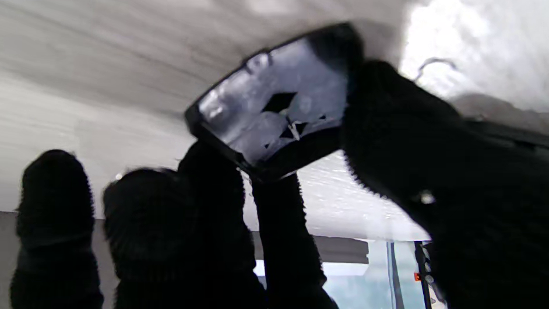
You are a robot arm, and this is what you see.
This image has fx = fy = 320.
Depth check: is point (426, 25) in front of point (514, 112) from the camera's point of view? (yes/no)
yes
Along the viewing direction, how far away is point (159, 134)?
roughly 4.5 inches
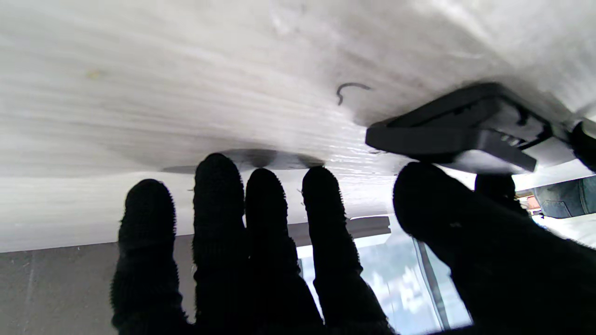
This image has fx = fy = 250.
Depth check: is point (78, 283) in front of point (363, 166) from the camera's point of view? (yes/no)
no
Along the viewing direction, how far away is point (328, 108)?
roughly 2.9 inches
